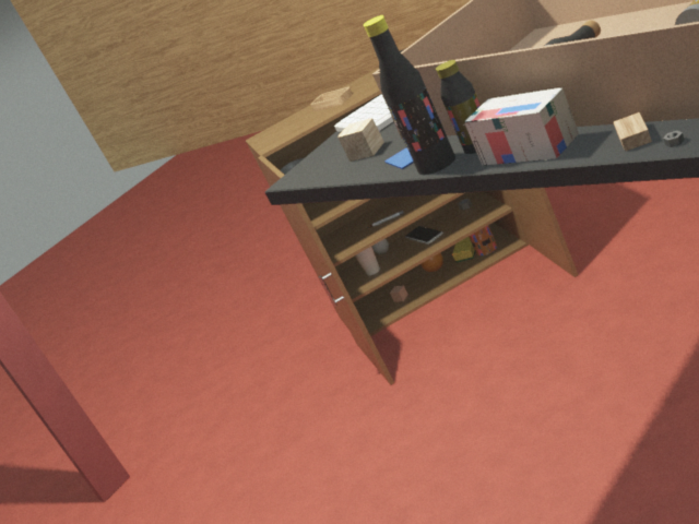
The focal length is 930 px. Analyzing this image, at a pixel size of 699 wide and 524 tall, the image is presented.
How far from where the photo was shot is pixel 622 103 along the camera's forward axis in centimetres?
119.1

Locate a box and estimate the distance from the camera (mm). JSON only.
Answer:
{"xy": [522, 128], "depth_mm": 1209}

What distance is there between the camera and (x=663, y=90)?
113.8 cm

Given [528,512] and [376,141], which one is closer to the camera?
[376,141]

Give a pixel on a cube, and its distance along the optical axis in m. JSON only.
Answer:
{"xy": [360, 139], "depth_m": 1.516}

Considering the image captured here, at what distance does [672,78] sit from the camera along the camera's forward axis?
1.12 m

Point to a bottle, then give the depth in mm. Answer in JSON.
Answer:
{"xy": [458, 102], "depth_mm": 1308}

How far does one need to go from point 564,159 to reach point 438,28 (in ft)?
1.56

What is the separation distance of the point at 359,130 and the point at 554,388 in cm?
110.8

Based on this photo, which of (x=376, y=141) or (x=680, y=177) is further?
(x=376, y=141)

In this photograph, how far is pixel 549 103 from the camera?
1194 mm

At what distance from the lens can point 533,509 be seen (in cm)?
201.8

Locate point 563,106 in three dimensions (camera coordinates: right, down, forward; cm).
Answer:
(28.0, -20.4, 121.5)

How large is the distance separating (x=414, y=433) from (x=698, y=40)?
5.093ft

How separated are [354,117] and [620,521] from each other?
97.8 cm

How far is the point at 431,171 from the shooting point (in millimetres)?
1347

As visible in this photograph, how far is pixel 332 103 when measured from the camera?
2.78 meters

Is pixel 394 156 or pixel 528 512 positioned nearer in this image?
pixel 394 156

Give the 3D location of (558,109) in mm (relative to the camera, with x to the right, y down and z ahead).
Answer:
(272, -198, 1208)

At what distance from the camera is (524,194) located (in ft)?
9.11

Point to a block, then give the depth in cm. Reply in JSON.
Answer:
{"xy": [632, 131], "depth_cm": 113.3}
